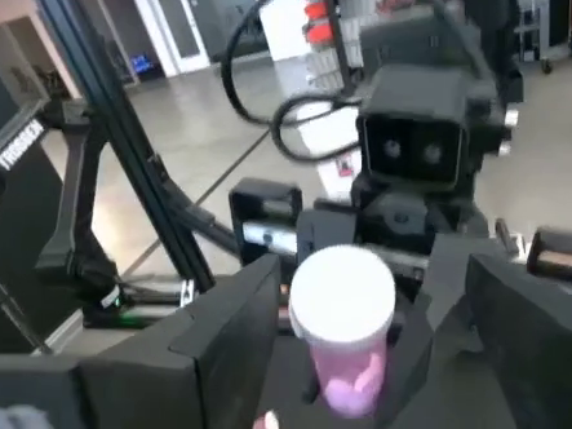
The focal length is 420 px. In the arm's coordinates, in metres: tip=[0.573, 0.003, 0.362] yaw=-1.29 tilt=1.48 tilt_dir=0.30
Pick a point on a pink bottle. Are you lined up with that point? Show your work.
Pink bottle: at (344, 288)
Where the gripper would land if it went straight down: (372, 269)
Offset right in the picture ≈ -0.008 m
Offset up in the picture ≈ -0.006 m
Picture right, in the arm's axes = (cos(yaw), sin(yaw)) = (cos(-1.29), sin(-1.29)) = (0.277, -0.961)
Picture up, in the arm's axes = (-sin(yaw), cos(yaw)) = (0.961, 0.277)
Move = offset right × picture right + offset up × picture up = -0.008 × (0.277, -0.961) + (-0.006) × (0.961, 0.277) = (-0.008, 0.006) m
Target = tip + move = (0.573, 0.003) + (-0.008, 0.006) = (0.565, 0.009) m
Distance to move = √((-0.008)² + 0.006²) = 0.010 m
Lined up (within 0.02 m)? 0.010 < 0.02, so yes
